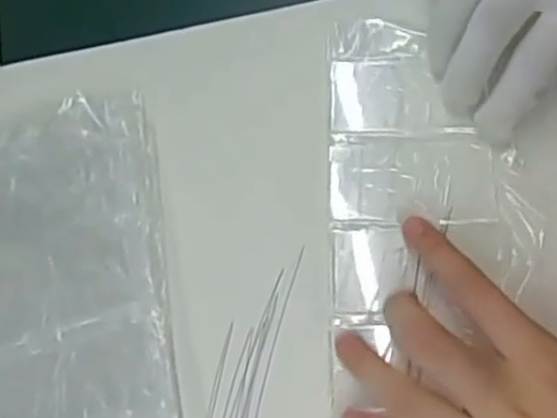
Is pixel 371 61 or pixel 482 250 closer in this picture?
pixel 482 250

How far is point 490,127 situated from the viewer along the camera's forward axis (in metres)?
0.34

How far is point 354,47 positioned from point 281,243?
0.360 feet

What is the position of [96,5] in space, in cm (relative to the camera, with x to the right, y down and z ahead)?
(-10.2, -11.5, 41.6)

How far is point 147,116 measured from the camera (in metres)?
0.38

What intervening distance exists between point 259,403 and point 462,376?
10.3cm

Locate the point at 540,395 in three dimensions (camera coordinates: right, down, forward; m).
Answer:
(0.099, 0.071, 0.269)

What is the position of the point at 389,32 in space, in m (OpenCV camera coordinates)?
(0.058, -0.092, 0.370)

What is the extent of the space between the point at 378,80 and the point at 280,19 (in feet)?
0.21

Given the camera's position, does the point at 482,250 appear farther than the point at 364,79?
No

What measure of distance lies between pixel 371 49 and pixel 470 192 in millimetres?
91

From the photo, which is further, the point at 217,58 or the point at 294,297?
the point at 217,58

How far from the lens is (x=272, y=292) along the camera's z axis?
0.35 metres

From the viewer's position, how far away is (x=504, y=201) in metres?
0.34

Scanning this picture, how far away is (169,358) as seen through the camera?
342mm

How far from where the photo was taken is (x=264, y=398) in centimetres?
33.6

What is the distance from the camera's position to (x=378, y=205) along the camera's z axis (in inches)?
13.80

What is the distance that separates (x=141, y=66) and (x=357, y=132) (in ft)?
0.40

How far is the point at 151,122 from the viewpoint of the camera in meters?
0.38

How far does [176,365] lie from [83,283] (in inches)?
2.32

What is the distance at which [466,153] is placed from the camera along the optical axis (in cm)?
34.8
